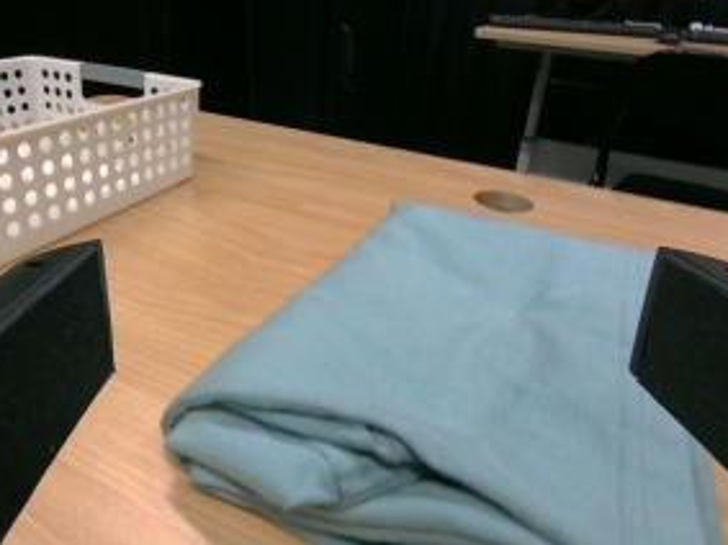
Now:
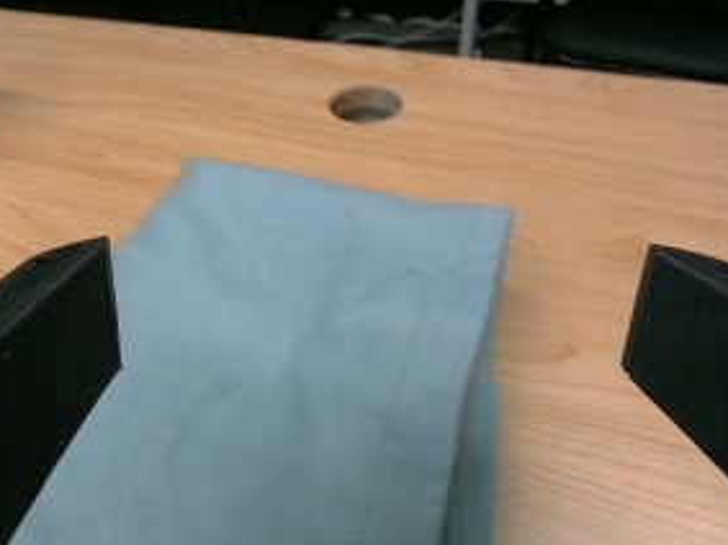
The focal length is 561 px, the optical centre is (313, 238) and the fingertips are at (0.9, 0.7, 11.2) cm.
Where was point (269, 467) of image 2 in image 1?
[529, 366]
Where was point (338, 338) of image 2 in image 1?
[557, 302]
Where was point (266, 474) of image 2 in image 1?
[528, 369]
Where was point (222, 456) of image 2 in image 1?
[487, 359]
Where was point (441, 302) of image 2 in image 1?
[631, 287]
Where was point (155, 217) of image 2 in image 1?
[386, 229]
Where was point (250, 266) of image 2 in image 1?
[473, 260]
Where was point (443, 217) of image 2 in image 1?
[618, 247]
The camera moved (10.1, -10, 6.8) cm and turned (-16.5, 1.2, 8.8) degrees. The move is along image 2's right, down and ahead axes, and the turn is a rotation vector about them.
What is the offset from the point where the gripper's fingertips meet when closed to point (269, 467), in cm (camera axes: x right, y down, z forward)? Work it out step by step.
In image 1: (529, 366)
Lens distortion: small
Without the rotation = (529, 366) rotated by (16.5, -1.2, -8.8) degrees = (517, 170)
Disparity in y = 170 − 467 = -297 px
Pixels from centre = 170 − 238 = -68 px
Depth = (focal length × move down − pixels from centre × move ahead) / disparity = (561 × (-10) − (-68) × 6.8) / (-297) = (-5610 − (-462.4)) / (-297) = -5147.6 / (-297) = 17.3 cm
Right of the camera = (x − centre x) × depth / focal length = (269 − 313) × 17.3 / 561 = -1.4 cm
Down from the camera = (y − centre y) × depth / focal length = (467 − 238) × 17.3 / 561 = 7.1 cm
From the fingertips = (right, down, depth) − fingertips = (-1.4, 7.1, 17.3) − (0.9, 0.7, 11.2) = (-2.3, 6.4, 6.1) cm
If I closed now, would that point be between the fingertips? no
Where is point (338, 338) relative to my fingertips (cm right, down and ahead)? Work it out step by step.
In image 1: (557, 302)
Lens distortion: small
Without the rotation = (557, 302) rotated by (16.5, -1.2, -8.8) degrees = (542, 102)
Disparity in y = 102 − 338 = -236 px
Pixels from centre = 102 − 238 = -136 px
Depth = (focal length × move down − pixels from centre × move ahead) / disparity = (561 × (-10) − (-136) × 6.8) / (-236) = (-5610 − (-924.8)) / (-236) = -4685.2 / (-236) = 19.9 cm
Right of the camera = (x − centre x) × depth / focal length = (338 − 313) × 19.9 / 561 = 0.9 cm
Down from the camera = (y − centre y) × depth / focal length = (338 − 238) × 19.9 / 561 = 3.5 cm
From the fingertips = (right, down, depth) − fingertips = (0.9, 3.5, 19.9) − (0.9, 0.7, 11.2) = (0.0, 2.8, 8.7) cm
If I closed now, would that point be between the fingertips? no
